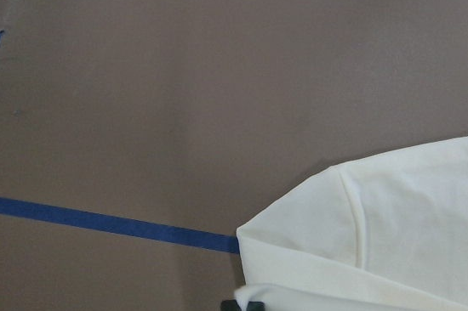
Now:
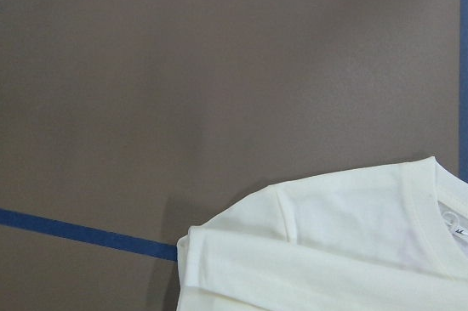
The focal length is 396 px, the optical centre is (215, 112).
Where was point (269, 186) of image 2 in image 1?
[330, 167]
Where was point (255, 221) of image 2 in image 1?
[318, 206]
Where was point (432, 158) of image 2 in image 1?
out of view
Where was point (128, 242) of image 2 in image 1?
[182, 234]
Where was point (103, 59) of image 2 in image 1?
[139, 38]
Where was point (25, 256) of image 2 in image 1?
[73, 254]
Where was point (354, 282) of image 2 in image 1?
[431, 267]
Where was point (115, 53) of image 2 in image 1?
[152, 32]
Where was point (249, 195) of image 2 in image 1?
[309, 177]
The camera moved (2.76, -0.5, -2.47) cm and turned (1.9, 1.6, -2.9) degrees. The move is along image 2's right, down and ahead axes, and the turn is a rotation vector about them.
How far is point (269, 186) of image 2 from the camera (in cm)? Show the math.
Same point in image 1: (330, 167)
Lens distortion: small
Without the rotation = (330, 167) rotated by (-1.9, -1.6, 2.9) degrees = (315, 185)
Parallax in x = 315 − 269 = 46 px
Pixels from centre = 315 − 215 = 100 px
Depth = (focal length × move right − pixels from centre × move ahead) / parallax = (396 × 2.76 − 100 × (-2.47)) / 46 = (1092.96 − (-247)) / 46 = 1339.96 / 46 = 29.1 cm
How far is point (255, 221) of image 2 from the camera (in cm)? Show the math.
Same point in image 1: (318, 206)
Lens distortion: small
Without the rotation = (318, 206) rotated by (-1.9, -1.6, 2.9) degrees = (302, 224)
Parallax in x = 302 − 255 = 47 px
Pixels from centre = 302 − 215 = 87 px
Depth = (focal length × move right − pixels from centre × move ahead) / parallax = (396 × 2.76 − 87 × (-2.47)) / 47 = (1092.96 − (-214.89)) / 47 = 1307.85 / 47 = 27.8 cm
